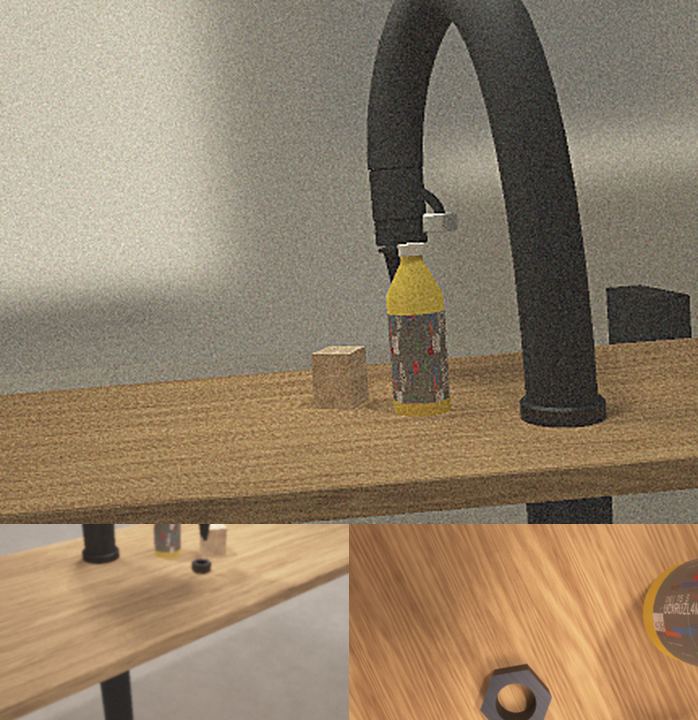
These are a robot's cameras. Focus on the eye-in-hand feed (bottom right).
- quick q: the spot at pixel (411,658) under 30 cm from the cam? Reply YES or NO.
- YES
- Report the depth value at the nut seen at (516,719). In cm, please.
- About 19.2 cm from the camera.
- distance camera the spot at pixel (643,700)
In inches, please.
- About 8.2 in from the camera.
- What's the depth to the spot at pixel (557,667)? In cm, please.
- 20.5 cm or so.
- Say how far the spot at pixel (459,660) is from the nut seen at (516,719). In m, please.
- It's about 0.054 m.
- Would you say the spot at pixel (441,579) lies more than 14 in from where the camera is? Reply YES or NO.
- NO
